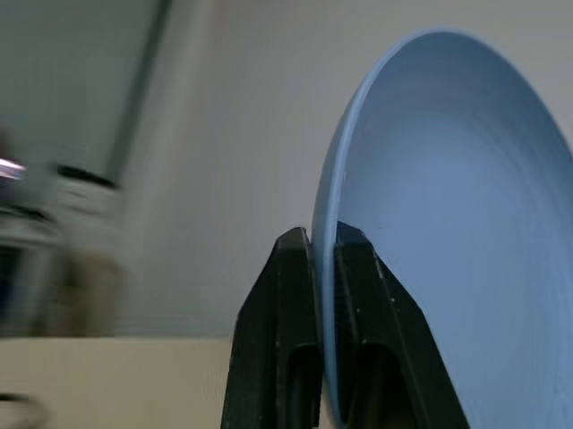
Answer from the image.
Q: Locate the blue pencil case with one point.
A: Can't see any blue pencil case.
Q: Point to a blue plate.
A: (448, 232)
